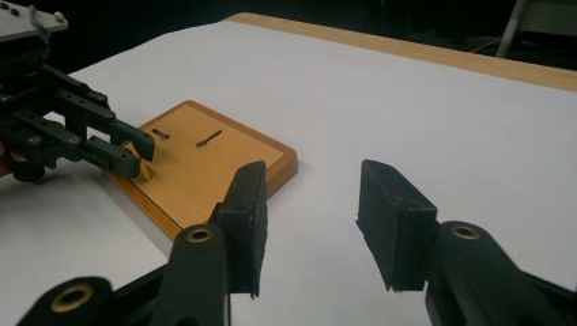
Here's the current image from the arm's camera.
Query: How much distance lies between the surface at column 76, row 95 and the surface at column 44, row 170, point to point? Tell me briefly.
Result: 3.5 inches
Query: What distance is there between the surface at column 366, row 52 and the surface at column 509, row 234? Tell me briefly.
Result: Roughly 12.3 inches in a straight line.
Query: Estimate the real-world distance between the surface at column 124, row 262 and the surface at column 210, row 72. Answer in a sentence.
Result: That's roughly 11.8 inches.
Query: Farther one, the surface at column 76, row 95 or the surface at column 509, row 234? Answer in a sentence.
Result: The surface at column 76, row 95 sits farther back.
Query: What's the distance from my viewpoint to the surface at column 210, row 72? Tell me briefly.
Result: Roughly 17.1 inches.
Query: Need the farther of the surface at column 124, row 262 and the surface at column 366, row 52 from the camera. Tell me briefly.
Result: the surface at column 366, row 52
